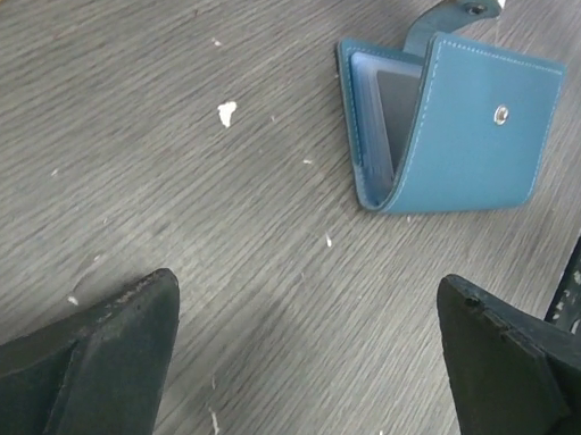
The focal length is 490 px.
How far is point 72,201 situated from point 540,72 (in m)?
0.198

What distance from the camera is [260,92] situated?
0.628 feet

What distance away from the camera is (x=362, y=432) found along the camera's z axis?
18.5 centimetres

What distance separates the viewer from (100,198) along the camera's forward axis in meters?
0.149

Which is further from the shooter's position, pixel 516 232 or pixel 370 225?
pixel 516 232

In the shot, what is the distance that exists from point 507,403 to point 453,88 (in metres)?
0.124

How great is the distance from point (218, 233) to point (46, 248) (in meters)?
0.053

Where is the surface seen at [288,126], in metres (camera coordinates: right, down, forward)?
(-0.001, -0.036, 0.195)

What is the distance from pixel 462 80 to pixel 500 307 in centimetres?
10.6

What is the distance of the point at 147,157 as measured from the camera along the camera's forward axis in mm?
160

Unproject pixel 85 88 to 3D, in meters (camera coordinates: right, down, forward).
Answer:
(-0.062, -0.040, 0.154)

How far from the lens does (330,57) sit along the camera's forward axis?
216 mm

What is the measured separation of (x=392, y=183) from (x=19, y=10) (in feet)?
0.459

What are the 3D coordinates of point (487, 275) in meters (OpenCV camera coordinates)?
(0.102, 0.030, 0.249)

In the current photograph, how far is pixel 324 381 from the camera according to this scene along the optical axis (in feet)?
0.590

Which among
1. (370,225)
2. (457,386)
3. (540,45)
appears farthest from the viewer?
(540,45)

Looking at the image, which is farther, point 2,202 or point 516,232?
point 516,232

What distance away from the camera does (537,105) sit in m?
0.221

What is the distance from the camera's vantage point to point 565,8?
1.240ft

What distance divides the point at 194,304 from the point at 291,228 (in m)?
0.048

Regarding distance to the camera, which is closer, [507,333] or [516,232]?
[507,333]

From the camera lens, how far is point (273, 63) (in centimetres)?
19.8

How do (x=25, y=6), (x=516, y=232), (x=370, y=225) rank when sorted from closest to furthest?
(x=25, y=6) → (x=370, y=225) → (x=516, y=232)
